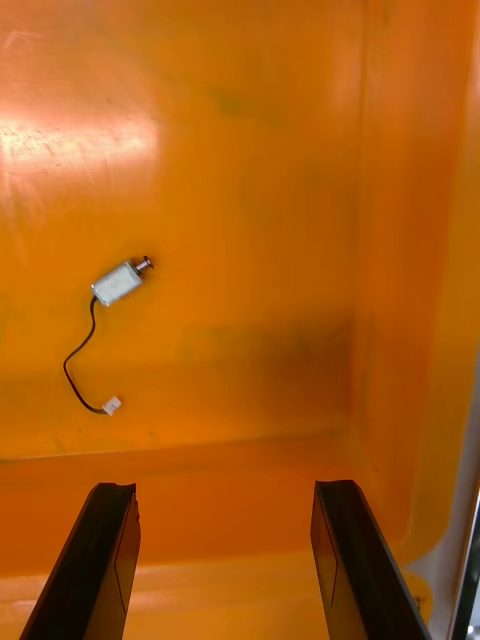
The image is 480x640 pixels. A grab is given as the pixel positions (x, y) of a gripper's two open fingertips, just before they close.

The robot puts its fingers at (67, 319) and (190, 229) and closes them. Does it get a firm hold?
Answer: Yes

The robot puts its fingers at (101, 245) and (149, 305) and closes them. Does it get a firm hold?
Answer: Yes

